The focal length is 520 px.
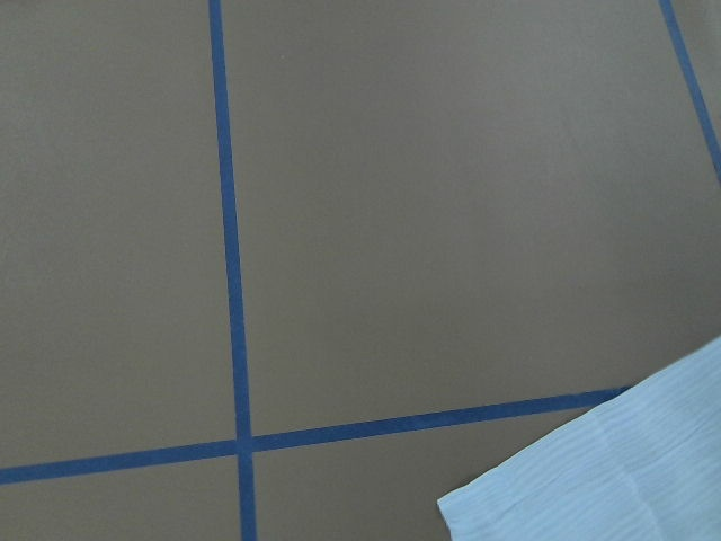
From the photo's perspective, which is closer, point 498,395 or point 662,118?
point 498,395

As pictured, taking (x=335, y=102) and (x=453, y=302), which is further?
(x=335, y=102)

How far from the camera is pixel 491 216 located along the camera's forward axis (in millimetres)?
402

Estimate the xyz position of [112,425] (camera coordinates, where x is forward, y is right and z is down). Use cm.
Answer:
(34.5, -16.4, 10.0)

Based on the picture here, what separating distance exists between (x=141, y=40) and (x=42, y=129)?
0.342 feet

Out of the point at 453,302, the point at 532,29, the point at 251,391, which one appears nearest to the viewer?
the point at 251,391

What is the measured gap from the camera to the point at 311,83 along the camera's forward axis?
0.419m

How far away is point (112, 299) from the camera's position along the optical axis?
0.365 meters

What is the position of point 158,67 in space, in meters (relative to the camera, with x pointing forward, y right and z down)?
(0.413, -0.160, -0.163)

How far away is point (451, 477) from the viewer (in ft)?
1.156

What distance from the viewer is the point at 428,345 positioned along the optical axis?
0.374m

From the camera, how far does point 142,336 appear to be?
1.183 feet

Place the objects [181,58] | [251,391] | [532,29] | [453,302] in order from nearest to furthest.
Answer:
[251,391] → [453,302] → [181,58] → [532,29]

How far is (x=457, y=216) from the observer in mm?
400

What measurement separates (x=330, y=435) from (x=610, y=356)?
209 millimetres

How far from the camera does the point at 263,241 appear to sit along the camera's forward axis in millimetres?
384

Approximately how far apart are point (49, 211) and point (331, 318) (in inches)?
8.60

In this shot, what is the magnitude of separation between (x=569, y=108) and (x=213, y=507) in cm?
40.2

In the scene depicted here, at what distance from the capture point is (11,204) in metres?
0.377

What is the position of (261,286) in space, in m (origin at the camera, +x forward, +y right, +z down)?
(0.375, -0.071, 0.009)

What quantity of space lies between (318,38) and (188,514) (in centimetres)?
36.8

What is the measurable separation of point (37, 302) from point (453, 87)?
351 mm

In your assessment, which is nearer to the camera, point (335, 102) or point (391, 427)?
point (391, 427)
